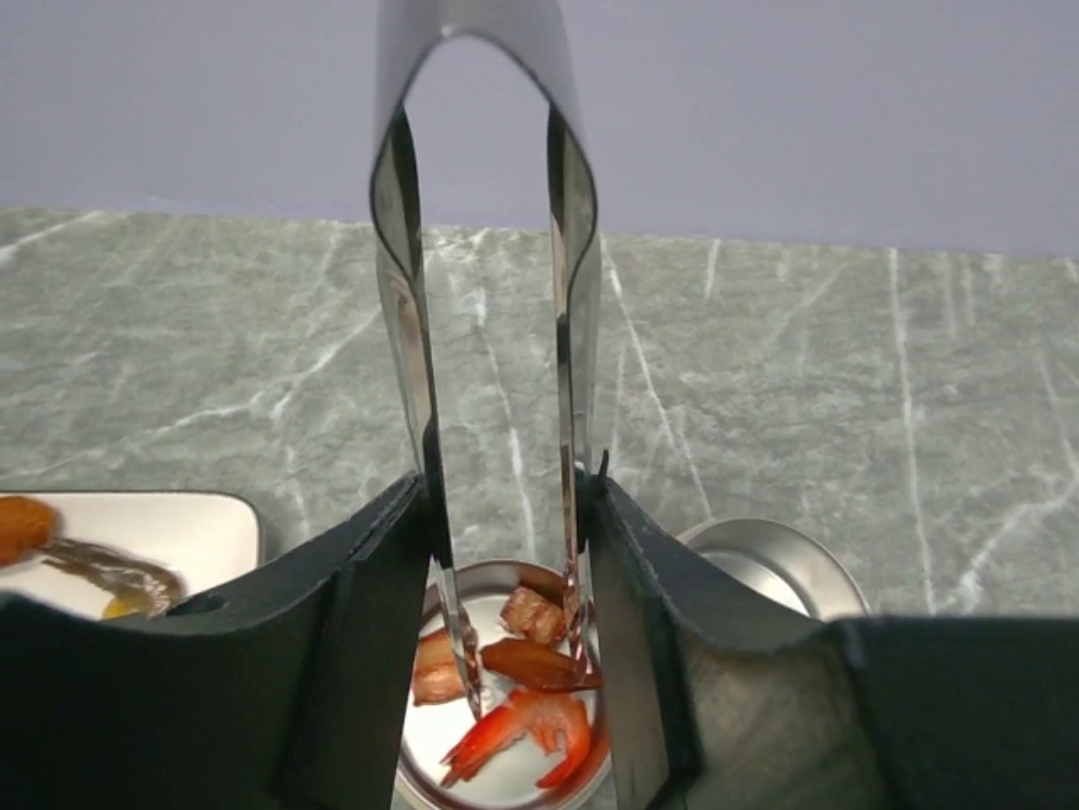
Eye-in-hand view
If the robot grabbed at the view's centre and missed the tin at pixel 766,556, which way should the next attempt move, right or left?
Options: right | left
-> right
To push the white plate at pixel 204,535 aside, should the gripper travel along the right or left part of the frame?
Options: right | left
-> left
